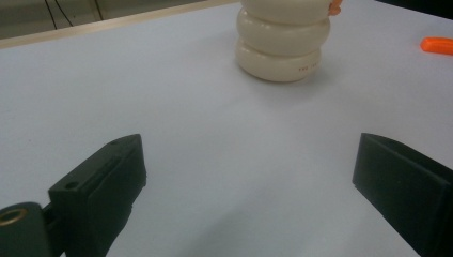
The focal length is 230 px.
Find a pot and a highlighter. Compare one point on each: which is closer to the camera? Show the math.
Pot: pixel (283, 43), depth ≈ 22.8 cm
Highlighter: pixel (437, 45), depth ≈ 33.2 cm
Comparison: 22.8 < 33.2
Closer to the camera: pot
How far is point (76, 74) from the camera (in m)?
0.265
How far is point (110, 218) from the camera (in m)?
0.067
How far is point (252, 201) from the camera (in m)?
0.162
